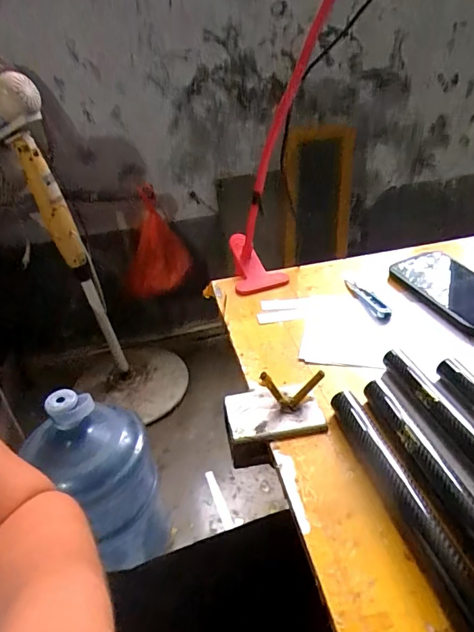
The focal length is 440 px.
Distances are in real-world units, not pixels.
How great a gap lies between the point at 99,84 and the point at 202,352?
3.113 ft

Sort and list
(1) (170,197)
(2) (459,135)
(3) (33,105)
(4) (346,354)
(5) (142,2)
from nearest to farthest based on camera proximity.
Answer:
(4) (346,354), (3) (33,105), (5) (142,2), (1) (170,197), (2) (459,135)

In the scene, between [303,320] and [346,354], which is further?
[303,320]

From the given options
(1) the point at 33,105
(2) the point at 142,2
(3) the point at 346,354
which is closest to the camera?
(3) the point at 346,354

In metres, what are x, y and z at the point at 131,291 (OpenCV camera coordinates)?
(-0.402, -0.094, 1.657)

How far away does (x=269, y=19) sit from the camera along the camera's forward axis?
1.38 metres

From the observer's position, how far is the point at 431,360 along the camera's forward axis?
42.1 centimetres

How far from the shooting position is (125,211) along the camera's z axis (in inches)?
57.30

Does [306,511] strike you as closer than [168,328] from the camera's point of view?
Yes

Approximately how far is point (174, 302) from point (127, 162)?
1.772 ft

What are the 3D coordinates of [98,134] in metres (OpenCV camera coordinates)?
(-0.428, -0.561, 1.344)

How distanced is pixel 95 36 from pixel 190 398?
1089 mm

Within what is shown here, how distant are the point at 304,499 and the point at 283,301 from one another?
0.899 feet

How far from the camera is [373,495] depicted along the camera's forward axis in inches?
12.30

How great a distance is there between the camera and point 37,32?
1.19 m

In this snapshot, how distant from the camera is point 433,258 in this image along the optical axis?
0.56m

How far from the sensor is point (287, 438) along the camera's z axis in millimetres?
361

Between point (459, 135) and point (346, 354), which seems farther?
point (459, 135)

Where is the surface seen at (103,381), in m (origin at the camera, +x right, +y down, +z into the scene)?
(-0.446, 0.220, 1.457)

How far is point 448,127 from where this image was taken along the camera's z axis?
5.733ft

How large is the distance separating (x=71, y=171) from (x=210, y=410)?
0.89m

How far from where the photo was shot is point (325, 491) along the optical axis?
320 mm

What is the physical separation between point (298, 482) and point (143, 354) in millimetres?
1269
